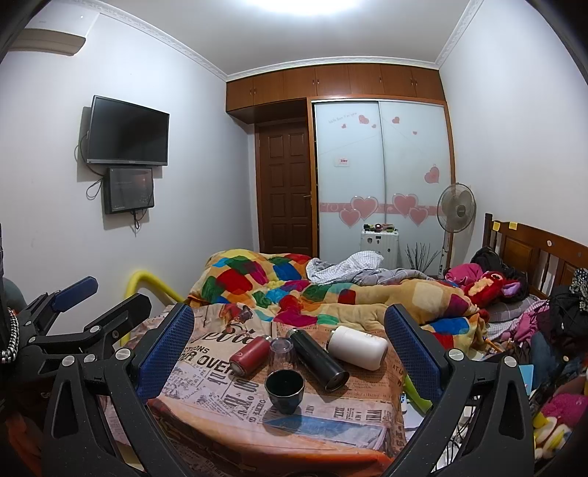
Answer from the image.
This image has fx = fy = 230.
Prompt: Next: the white flask at [358, 347] or the black cup at [284, 390], which is closer to the camera?
Response: The black cup

Prompt: If you measured straight from the red flask at [250, 354] to the black flask at [317, 359] with a ruler, what would you get? Roughly is fine.
Response: 157 mm

Prompt: Please determine whether the colourful patchwork quilt at [323, 293] is closer to the camera than the newsprint cloth at [206, 371].
Response: No

Prompt: What depth does the camera see the spot at [134, 203] at? Roughly is fine.
Response: 1238 mm

Prompt: Is the spot at [444, 246] further away from the camera than the black flask at [317, 359]?
Response: Yes

